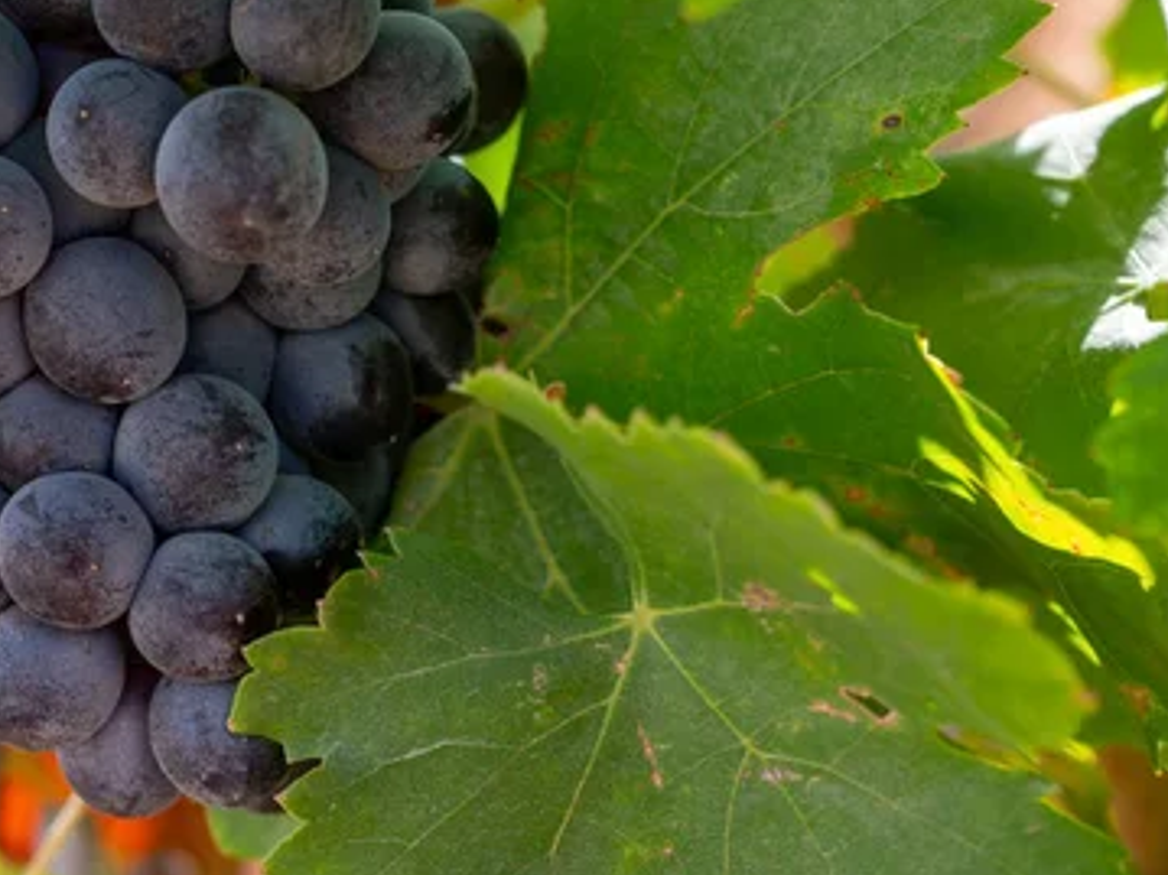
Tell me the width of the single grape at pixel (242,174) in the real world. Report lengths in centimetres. around 1.5cm
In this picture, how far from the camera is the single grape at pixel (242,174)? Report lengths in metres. around 0.242m
